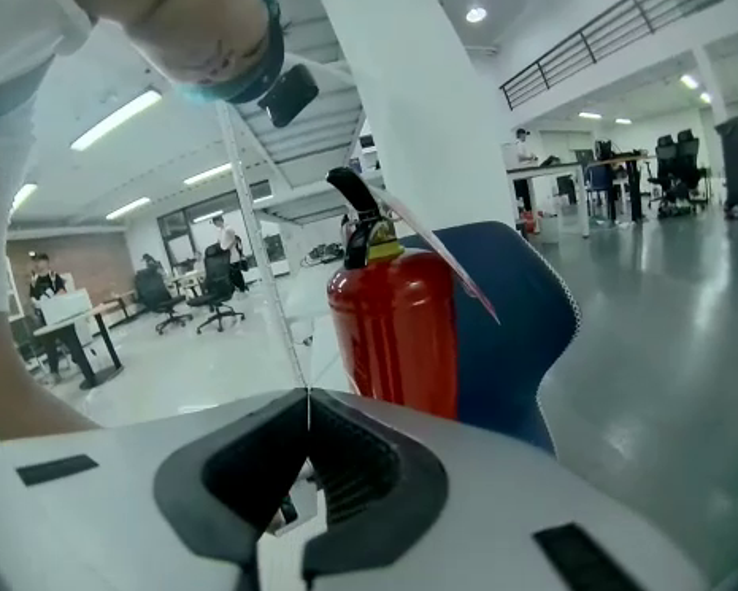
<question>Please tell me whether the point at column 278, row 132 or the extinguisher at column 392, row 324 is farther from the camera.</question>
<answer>It's the point at column 278, row 132.</answer>
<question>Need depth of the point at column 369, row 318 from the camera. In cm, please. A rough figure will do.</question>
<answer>20 cm from the camera.</answer>
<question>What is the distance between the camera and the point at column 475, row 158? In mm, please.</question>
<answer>Its depth is about 500 mm.</answer>
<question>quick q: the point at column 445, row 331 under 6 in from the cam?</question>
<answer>no</answer>
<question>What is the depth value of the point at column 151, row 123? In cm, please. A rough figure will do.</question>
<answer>176 cm or so.</answer>
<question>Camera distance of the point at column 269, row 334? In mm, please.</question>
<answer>Approximately 2297 mm.</answer>
